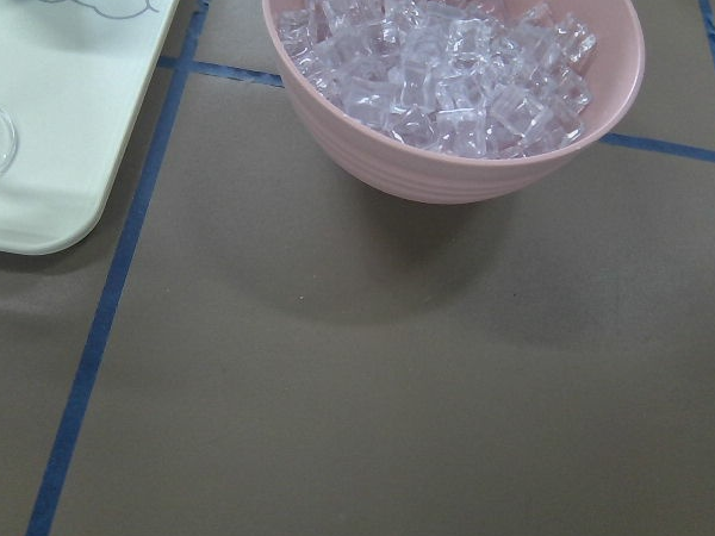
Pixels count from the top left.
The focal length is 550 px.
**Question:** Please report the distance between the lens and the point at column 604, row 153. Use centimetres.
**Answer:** 38.5

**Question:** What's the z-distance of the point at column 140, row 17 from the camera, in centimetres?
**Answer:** 38.0

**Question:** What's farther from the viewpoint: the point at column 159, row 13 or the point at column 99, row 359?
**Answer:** point at column 159, row 13

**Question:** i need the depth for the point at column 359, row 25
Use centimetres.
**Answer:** 32.0

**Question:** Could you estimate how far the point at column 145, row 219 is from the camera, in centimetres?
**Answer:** 31.9

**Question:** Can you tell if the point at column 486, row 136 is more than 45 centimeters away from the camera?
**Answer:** no

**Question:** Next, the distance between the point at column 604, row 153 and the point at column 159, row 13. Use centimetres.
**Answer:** 32.4

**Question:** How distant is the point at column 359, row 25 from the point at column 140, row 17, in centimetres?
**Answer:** 16.6

